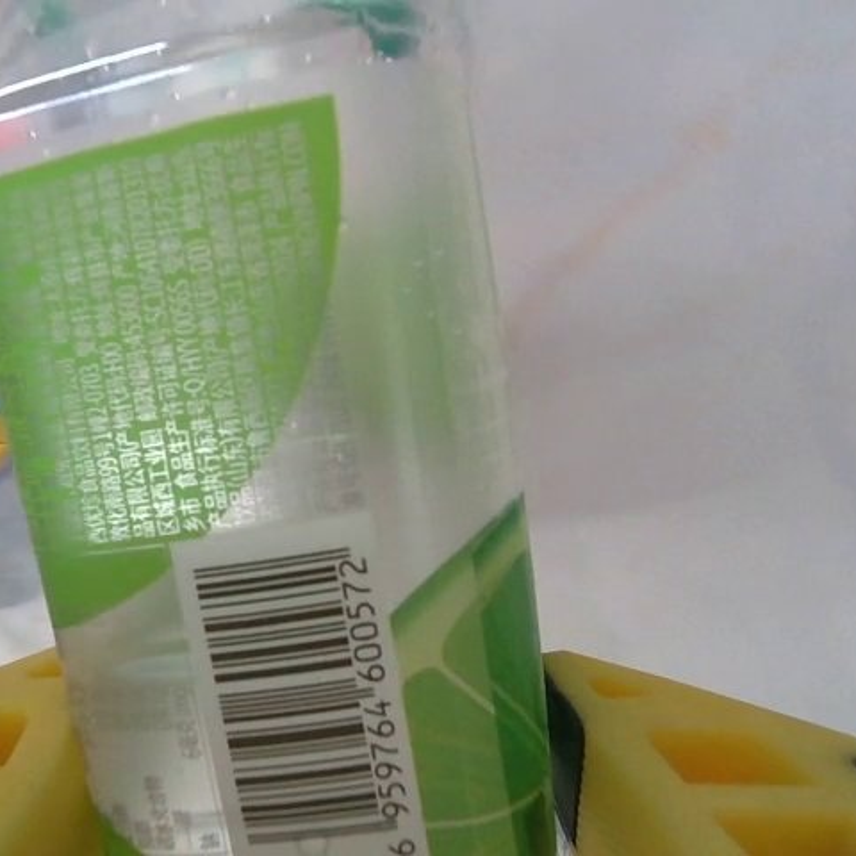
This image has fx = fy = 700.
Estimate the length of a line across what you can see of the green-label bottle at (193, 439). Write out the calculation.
Real size ≈ 4.5 cm
Opposite edges: (15, 463), (504, 398)
Size in pixels = √((504 − 15)² + (463 − 398)²) = 493 px
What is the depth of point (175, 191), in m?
0.06
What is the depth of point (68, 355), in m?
0.06
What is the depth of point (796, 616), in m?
0.17
